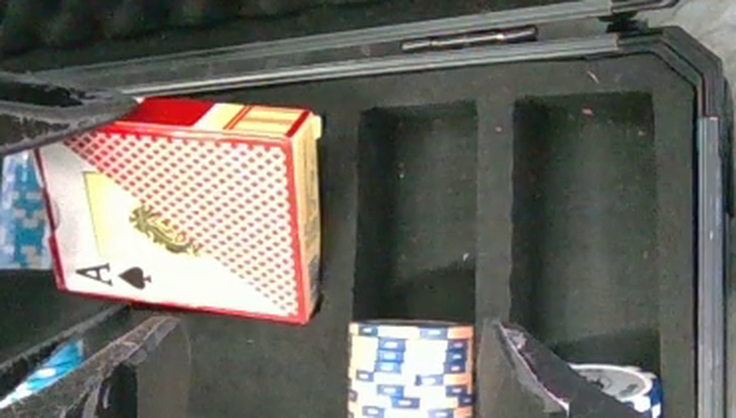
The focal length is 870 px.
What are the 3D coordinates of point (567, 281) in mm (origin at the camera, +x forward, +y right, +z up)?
(266, 61, -22)

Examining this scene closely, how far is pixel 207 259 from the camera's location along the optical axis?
0.278 m

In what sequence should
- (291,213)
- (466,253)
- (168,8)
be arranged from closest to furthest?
1. (291,213)
2. (466,253)
3. (168,8)

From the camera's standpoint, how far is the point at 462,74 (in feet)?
0.877

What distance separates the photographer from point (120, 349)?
0.405ft

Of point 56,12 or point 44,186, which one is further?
point 56,12

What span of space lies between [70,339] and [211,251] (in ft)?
0.205

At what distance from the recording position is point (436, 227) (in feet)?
0.948

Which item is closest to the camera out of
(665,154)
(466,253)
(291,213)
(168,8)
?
(665,154)

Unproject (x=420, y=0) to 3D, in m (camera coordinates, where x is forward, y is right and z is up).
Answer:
(0.278, 0.017, 0.066)

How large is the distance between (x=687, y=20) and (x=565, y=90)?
6.7 cm

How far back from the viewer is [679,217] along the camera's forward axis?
236mm

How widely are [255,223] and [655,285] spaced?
4.81 inches

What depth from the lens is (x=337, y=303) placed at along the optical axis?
0.277 metres

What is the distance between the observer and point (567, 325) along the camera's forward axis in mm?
265

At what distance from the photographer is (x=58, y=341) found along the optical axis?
0.935 ft

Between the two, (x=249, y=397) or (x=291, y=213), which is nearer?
(x=291, y=213)

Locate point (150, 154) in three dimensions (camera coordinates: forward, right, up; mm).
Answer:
(268, -68, 17)

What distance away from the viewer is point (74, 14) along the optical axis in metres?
0.337

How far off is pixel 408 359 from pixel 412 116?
3.27 inches

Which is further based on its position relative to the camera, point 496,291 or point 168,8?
point 168,8

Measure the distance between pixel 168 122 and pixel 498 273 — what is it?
109mm

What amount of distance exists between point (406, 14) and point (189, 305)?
119mm
